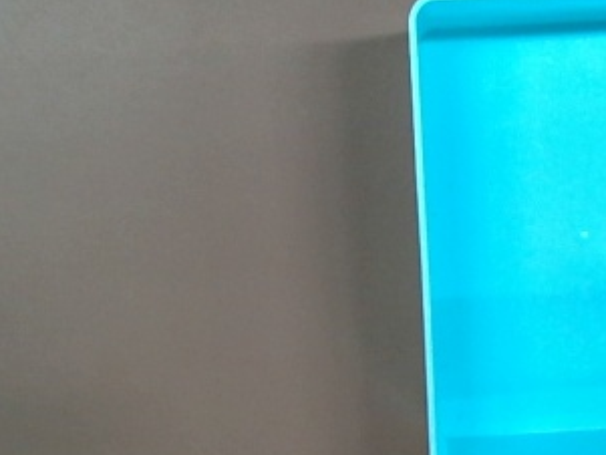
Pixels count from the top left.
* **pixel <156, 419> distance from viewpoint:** 59.6 cm
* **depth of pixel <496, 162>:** 54.1 cm
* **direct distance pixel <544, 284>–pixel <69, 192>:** 34.6 cm
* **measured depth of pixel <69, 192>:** 57.5 cm
